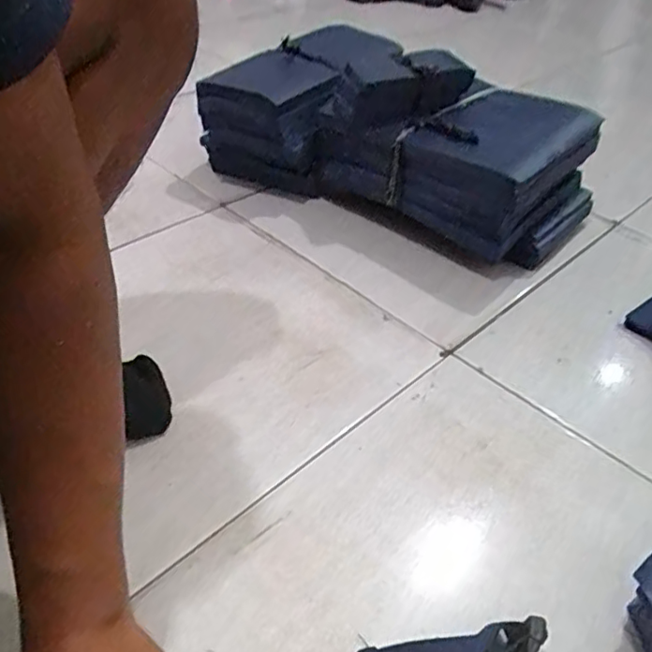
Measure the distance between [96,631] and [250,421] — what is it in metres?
0.241

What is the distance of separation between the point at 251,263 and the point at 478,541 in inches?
16.22

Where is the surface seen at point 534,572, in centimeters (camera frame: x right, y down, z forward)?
(15.9, 18.8, 44.6)

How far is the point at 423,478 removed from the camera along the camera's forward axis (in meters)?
0.504

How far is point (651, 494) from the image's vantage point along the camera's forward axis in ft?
1.624

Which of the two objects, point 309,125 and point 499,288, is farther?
point 309,125

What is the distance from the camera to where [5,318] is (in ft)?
1.007

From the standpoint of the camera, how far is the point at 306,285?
68.4 cm

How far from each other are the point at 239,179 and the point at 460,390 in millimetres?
475

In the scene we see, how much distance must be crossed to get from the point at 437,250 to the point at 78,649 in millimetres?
584

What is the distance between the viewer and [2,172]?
29.1 cm

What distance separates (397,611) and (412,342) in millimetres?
282

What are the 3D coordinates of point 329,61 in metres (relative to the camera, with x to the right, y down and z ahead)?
(0.004, -0.362, 0.799)

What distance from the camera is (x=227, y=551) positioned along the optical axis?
0.444m

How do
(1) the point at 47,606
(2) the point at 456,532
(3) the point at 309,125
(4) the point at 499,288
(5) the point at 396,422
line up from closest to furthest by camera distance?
(1) the point at 47,606
(2) the point at 456,532
(5) the point at 396,422
(4) the point at 499,288
(3) the point at 309,125

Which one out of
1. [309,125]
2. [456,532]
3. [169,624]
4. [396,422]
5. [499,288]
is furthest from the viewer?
[309,125]

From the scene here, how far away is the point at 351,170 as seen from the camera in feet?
2.557

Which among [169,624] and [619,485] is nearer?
[169,624]

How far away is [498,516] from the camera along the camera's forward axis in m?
0.477

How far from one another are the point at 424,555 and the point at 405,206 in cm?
44.3

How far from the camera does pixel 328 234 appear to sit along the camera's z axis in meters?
0.783

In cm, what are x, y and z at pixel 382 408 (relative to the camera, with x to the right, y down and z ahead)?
(5.4, 7.9, 55.9)

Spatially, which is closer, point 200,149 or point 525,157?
point 525,157
